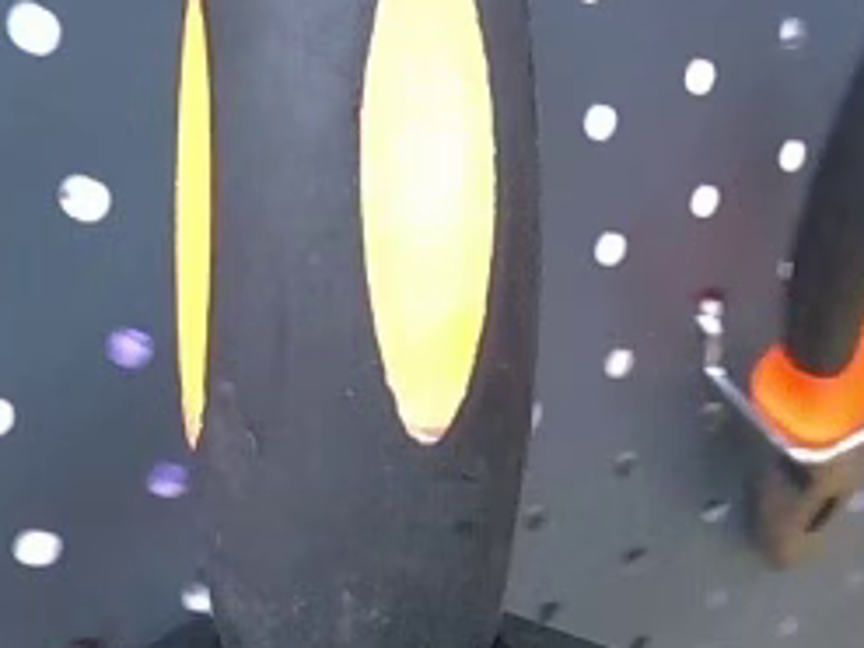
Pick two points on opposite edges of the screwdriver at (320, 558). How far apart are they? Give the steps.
True size ≈ 1.9 cm
Opposite edges: (208, 558), (508, 558)
Size in pixels = 508 − 208 = 300 px
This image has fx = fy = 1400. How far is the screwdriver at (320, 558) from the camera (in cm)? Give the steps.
Depth = focal length × true size ÷ size in pixels = 1400 × 1.9 ÷ 300 = 8.9 cm
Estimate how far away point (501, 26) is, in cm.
8.5
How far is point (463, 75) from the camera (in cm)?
8.3
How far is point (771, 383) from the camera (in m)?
0.24
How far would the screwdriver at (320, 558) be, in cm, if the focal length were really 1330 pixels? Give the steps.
Depth = focal length × true size ÷ size in pixels = 1330 × 1.9 ÷ 300 = 8.4 cm
